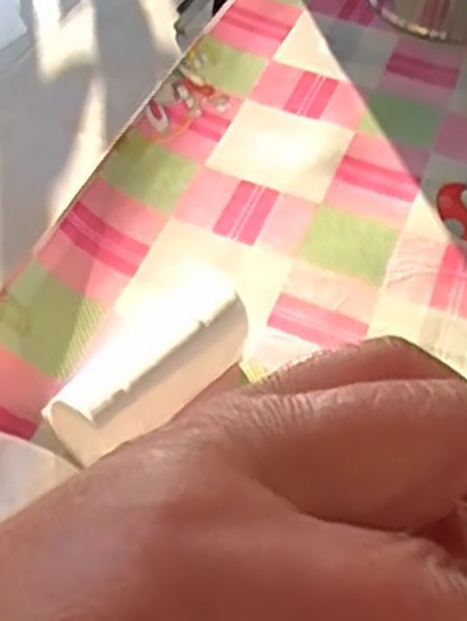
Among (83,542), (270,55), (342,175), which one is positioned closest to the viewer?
(83,542)

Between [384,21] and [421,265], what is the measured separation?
0.334m

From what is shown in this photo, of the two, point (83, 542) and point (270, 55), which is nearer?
point (83, 542)

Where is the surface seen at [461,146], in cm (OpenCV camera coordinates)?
(19.6, -14.2, 80.7)

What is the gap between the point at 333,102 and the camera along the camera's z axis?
831mm

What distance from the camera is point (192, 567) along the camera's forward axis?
13.0 centimetres

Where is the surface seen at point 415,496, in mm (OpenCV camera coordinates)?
(27, 27, 151)

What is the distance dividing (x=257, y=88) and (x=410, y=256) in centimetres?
22.4

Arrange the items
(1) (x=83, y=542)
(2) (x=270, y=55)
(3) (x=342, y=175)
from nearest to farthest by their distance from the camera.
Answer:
(1) (x=83, y=542) < (3) (x=342, y=175) < (2) (x=270, y=55)

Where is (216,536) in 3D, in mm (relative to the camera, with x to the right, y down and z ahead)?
(-2, 29, 132)

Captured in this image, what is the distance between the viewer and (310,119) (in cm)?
81.0

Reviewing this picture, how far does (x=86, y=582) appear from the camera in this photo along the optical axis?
133 millimetres

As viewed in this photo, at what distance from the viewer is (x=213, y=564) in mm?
130

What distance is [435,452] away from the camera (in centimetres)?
15.0

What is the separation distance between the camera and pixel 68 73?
85.04 inches

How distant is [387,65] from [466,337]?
31.8 centimetres

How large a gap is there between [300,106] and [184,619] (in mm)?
727

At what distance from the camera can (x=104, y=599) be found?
0.131 m

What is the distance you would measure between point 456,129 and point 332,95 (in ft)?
0.372

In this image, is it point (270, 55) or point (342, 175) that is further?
point (270, 55)

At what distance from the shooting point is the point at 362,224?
2.416ft

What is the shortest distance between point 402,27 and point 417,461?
2.783 feet
